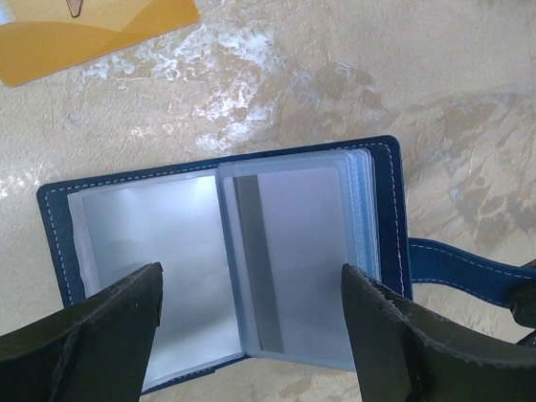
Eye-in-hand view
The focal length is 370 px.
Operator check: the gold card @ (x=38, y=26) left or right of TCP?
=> I'm going with left.
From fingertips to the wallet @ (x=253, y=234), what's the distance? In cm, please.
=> Looks like 2.6 centimetres.
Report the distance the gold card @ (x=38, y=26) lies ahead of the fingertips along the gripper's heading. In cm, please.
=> 7.4 centimetres.
